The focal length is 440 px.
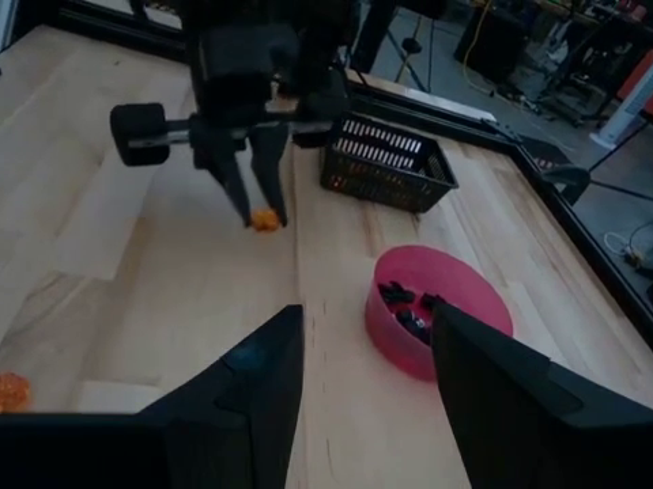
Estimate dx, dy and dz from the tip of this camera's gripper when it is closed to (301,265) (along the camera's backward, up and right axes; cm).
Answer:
(-28.4, 0.0, -3.2)

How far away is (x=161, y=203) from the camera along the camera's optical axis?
15.50 inches

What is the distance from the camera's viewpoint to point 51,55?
0.519 metres

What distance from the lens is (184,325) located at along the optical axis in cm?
31.0

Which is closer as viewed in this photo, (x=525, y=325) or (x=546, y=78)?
(x=525, y=325)

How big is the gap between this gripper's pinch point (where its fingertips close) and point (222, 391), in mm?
52

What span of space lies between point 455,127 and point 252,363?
2.398 ft

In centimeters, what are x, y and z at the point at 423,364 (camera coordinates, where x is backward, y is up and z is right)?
(-32.6, -8.8, 7.1)

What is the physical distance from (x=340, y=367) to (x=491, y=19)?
4.118 m

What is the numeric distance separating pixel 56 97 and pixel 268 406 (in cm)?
50.9

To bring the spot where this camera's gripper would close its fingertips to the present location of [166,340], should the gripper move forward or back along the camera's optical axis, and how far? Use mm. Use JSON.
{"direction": "forward", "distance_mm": 187}

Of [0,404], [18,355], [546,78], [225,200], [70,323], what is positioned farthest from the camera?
[546,78]

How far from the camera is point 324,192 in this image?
1.611ft

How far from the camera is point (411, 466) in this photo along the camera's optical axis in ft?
0.943

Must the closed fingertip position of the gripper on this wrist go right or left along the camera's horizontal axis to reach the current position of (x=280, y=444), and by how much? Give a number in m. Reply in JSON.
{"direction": "left", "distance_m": 0.018}

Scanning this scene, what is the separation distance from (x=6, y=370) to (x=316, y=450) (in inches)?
7.36

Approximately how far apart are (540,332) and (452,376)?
39.2cm

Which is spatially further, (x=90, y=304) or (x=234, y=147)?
(x=234, y=147)

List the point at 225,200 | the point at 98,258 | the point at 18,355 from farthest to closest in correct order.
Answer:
the point at 225,200, the point at 98,258, the point at 18,355

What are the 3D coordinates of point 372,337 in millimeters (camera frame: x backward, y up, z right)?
(-352, -74, 36)

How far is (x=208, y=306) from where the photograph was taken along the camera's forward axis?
0.328 meters

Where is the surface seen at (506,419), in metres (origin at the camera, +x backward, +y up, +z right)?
(-0.070, -0.028, 0.028)

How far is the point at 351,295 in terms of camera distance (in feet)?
1.267

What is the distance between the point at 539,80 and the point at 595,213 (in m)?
2.031

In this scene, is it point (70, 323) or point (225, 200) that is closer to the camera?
point (70, 323)

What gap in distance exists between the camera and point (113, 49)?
0.579 m

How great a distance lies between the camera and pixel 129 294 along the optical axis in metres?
0.314
